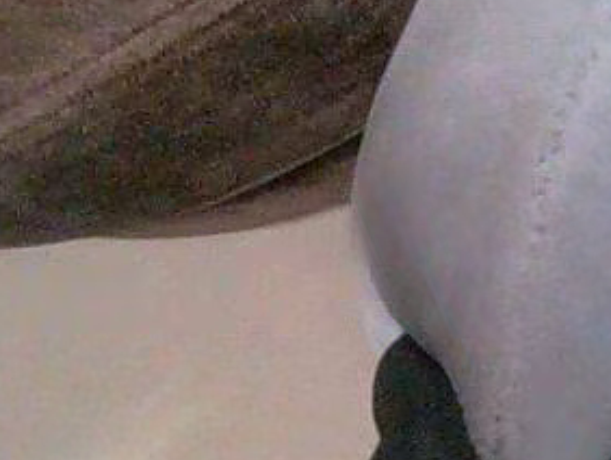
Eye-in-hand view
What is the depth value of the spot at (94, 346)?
24.5 in.
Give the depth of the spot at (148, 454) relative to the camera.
23.9 in.
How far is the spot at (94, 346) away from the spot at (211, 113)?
17.0 in.
